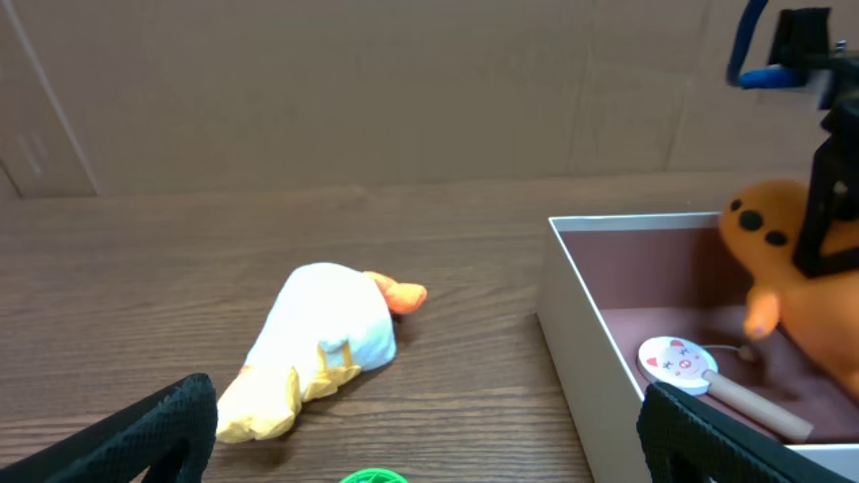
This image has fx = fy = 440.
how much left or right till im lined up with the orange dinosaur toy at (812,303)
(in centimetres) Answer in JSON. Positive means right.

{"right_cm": 22.4}

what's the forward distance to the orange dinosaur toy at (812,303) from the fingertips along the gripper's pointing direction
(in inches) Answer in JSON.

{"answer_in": 5.6}

